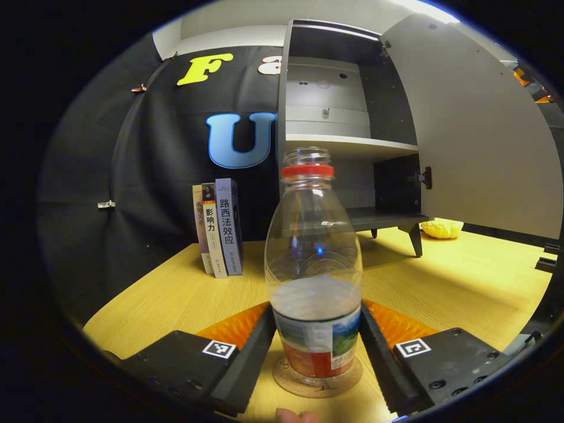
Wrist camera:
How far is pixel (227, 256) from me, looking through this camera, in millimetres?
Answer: I'd estimate 434 mm.
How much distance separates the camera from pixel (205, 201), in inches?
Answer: Roughly 15.8 in.
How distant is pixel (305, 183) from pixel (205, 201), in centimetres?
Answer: Estimated: 34.8 cm.
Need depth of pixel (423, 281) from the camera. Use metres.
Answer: Approximately 0.283 m.
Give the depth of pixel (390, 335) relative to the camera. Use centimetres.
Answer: Pixel (390, 335) sits about 6.7 cm away.
